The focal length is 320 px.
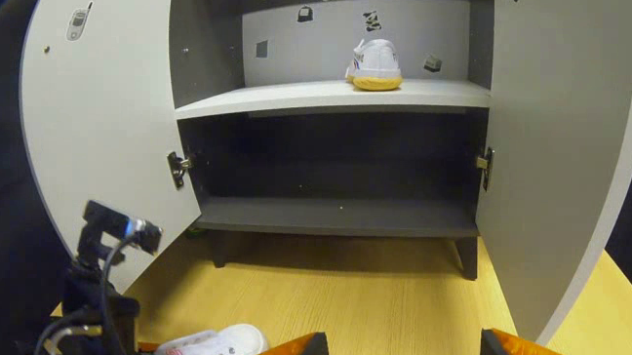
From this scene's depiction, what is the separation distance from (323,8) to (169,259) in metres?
0.674

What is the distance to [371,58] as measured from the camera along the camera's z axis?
36.5cm

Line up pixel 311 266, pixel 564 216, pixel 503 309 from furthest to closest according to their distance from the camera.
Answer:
pixel 311 266 > pixel 503 309 > pixel 564 216

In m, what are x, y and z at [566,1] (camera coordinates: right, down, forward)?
(0.151, -0.143, 0.125)

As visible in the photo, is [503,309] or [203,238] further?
[203,238]

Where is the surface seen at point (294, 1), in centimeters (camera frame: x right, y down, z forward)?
(-7.7, -42.7, 57.6)

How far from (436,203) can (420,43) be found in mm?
365

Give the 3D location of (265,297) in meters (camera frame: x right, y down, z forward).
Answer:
(-0.094, 0.220, 0.480)

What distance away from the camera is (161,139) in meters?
0.424

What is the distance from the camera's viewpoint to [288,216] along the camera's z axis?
491mm

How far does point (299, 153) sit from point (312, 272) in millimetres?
333

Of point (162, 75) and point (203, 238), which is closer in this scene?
point (162, 75)

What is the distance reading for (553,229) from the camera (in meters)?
0.172

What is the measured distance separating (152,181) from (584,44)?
0.497 metres

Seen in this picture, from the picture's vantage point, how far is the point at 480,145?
383mm

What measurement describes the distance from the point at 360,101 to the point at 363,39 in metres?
0.298

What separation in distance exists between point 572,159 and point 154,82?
493mm

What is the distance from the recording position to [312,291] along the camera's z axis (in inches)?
18.98

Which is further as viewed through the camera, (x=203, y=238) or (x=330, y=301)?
(x=203, y=238)

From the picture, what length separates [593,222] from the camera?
12.3 cm

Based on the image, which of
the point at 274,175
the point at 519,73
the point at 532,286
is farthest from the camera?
the point at 274,175

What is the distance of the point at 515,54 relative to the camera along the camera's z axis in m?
0.234

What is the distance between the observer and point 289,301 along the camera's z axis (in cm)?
46.5
